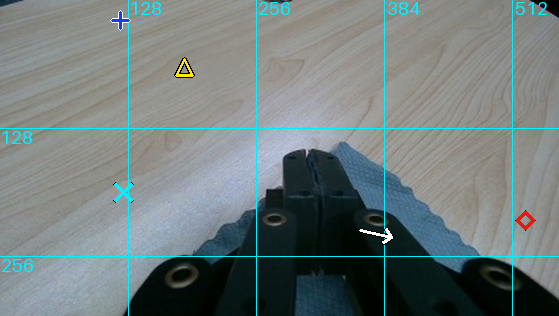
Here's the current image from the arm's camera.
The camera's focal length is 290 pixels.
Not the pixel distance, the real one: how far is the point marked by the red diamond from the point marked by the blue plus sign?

About 34.1 cm

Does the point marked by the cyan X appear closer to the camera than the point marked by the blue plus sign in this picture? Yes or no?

Yes

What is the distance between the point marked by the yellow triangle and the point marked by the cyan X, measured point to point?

About 10.5 cm

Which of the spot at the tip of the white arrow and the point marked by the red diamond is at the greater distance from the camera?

The point marked by the red diamond

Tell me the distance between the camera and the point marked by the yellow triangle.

About 21.9 cm

